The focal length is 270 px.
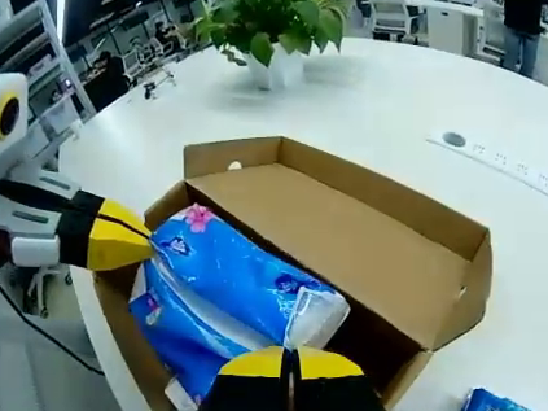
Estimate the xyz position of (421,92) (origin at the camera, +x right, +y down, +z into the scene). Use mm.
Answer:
(321, -258, 505)

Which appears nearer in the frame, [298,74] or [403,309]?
[403,309]

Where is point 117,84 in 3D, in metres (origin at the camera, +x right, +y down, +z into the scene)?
(-1.543, -1.208, 2.176)

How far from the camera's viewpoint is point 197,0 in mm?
5129

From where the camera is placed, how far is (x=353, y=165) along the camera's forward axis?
312mm

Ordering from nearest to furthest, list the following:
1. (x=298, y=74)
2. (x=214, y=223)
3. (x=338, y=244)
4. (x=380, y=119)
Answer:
(x=214, y=223), (x=338, y=244), (x=380, y=119), (x=298, y=74)

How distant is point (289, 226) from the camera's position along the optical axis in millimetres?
236

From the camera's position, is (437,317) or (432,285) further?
(432,285)

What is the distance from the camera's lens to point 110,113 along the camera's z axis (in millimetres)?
1150

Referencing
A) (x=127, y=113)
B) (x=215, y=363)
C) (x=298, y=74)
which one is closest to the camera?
(x=215, y=363)

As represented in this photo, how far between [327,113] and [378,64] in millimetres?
335

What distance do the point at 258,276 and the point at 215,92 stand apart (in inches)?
30.23

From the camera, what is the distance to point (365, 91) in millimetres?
550

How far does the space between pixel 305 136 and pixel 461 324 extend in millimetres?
401

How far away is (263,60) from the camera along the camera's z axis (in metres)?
0.511

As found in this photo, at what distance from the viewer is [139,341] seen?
21.6 cm

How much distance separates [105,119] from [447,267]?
1.399 meters

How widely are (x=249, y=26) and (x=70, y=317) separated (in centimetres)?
184.8

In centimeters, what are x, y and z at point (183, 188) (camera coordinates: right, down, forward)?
(-10.5, -2.0, 30.3)

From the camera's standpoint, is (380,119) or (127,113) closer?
(380,119)

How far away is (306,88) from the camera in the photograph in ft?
2.051

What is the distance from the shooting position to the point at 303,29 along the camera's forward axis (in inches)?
20.25

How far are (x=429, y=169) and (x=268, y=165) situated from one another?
23.1 centimetres
